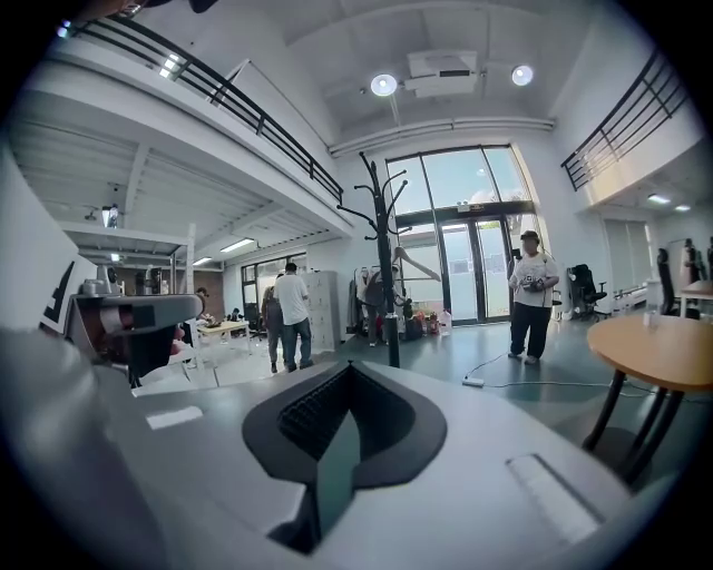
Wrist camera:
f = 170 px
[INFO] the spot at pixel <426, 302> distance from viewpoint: 357 centimetres.
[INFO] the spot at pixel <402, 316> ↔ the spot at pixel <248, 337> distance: 351 centimetres.
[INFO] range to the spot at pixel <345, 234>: 370 centimetres.
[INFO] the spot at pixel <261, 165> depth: 150 centimetres.
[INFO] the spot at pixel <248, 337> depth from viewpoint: 345 centimetres.
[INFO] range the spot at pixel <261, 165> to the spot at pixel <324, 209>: 138 centimetres.
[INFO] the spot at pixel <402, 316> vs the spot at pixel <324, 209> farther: The spot at pixel <402, 316>.
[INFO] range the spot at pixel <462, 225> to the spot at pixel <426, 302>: 194 centimetres.
